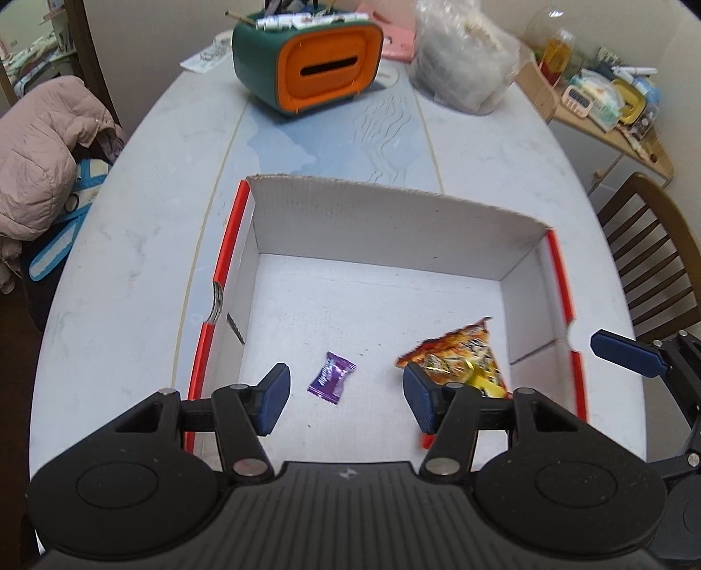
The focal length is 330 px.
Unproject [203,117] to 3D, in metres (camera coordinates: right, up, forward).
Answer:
(-0.224, 0.272, 0.424)

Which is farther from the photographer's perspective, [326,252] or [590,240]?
[590,240]

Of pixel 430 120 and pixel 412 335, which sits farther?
pixel 430 120

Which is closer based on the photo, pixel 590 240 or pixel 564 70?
pixel 590 240

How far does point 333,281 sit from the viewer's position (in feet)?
1.072

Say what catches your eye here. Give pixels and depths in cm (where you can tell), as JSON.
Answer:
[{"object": "white cardboard box", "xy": [377, 303], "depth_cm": 32.2}, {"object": "orange-and-green organizer", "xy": [307, 66], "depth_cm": 36.4}, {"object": "pale table", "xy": [132, 246], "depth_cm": 31.7}, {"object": "orange-red snack packet", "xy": [460, 358], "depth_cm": 24.1}, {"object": "small purple candy", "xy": [332, 376], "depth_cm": 27.8}, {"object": "clear plastic bag", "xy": [465, 62]}]

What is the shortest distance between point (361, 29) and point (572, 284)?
45.6 centimetres

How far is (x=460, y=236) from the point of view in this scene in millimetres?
289

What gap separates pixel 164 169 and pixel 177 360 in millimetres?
263

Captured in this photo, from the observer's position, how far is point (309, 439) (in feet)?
0.849

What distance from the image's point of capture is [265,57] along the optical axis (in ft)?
1.082

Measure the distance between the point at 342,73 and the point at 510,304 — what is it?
392 mm

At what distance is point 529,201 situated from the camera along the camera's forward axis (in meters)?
0.425

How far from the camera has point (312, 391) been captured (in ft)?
0.906

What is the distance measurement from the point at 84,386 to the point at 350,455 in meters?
0.273

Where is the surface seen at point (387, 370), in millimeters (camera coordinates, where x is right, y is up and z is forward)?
(38, -72, 294)

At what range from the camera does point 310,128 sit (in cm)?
43.1

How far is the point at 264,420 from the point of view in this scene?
10.3cm
